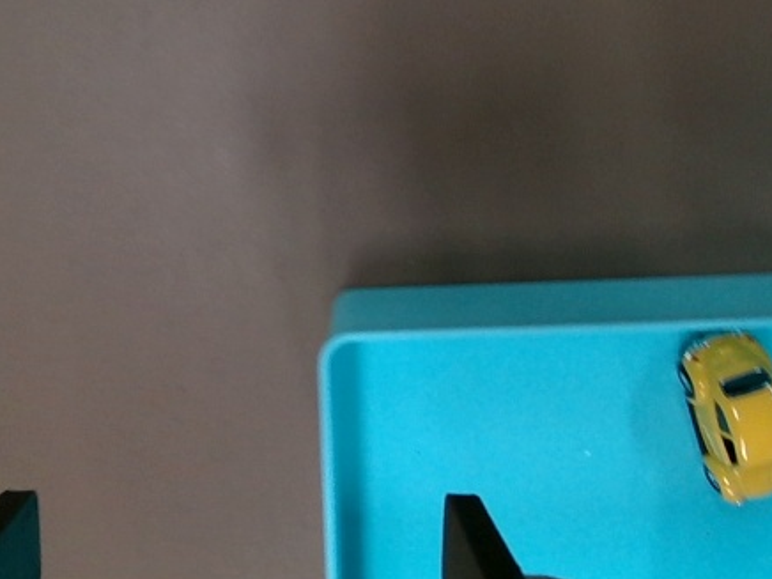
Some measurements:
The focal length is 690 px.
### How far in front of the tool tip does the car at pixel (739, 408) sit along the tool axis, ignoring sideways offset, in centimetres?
19.3

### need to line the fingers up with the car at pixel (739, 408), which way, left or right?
right

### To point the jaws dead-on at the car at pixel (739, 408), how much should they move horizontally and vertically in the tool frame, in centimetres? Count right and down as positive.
(24.9, 3.9)

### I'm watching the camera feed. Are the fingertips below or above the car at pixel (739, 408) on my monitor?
below

